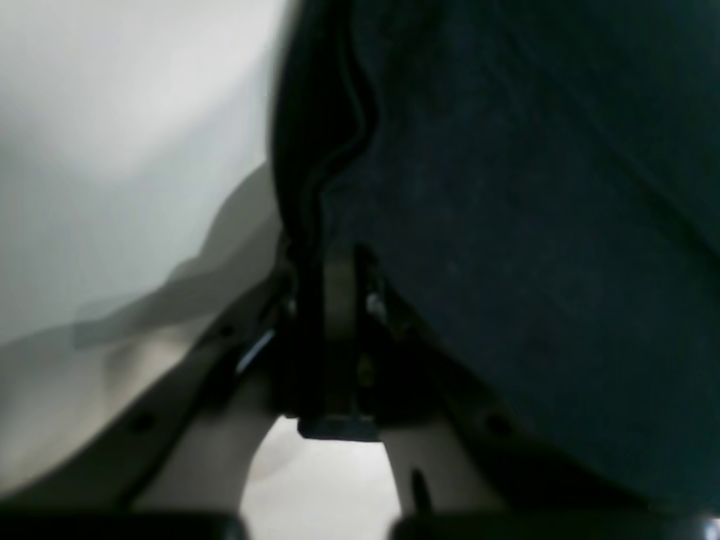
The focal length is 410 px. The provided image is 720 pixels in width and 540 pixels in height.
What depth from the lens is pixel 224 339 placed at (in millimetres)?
81

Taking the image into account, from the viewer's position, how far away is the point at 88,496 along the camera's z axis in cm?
4.7

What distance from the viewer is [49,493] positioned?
4.7 centimetres

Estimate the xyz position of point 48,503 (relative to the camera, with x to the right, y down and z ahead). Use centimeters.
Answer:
(-3.8, 2.8, 4.6)

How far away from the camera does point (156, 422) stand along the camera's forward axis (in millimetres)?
60

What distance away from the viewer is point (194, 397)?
65mm

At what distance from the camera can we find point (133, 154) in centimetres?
10.8

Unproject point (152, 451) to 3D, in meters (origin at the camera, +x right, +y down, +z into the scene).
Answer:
(-0.029, 0.025, 0.054)

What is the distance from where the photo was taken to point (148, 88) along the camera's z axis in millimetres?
108

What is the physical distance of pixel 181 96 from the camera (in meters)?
0.112

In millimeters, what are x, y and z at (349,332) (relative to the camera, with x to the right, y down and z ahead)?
(-3, 15, 98)

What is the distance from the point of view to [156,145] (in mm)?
110
